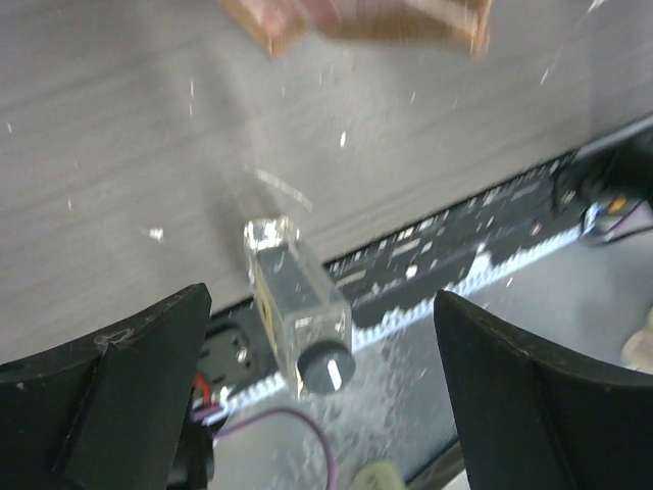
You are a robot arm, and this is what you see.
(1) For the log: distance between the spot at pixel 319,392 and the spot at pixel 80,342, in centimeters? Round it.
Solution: Approximately 18 centimeters
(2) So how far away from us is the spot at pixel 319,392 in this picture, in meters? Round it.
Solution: Approximately 0.25 meters
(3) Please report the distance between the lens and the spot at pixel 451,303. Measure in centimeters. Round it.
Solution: Approximately 13 centimeters
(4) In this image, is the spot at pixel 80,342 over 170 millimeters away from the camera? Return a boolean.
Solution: False
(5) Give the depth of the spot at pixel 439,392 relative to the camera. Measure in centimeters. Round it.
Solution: Approximately 58 centimeters
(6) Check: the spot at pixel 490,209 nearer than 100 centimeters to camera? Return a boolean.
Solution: True
